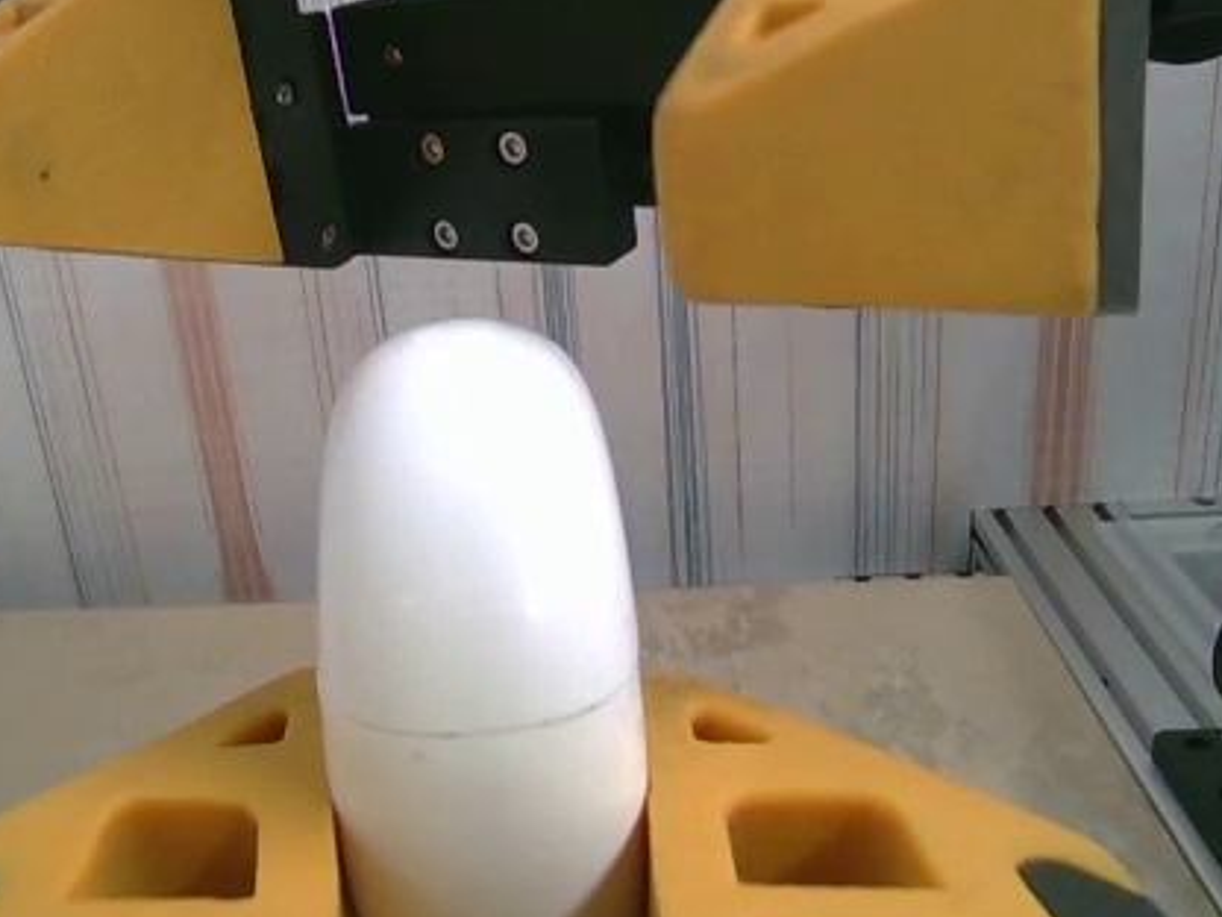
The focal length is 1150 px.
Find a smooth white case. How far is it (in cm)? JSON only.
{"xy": [474, 642], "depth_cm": 6.5}
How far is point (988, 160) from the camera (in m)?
0.086
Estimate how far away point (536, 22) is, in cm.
17.3
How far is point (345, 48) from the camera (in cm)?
19.4
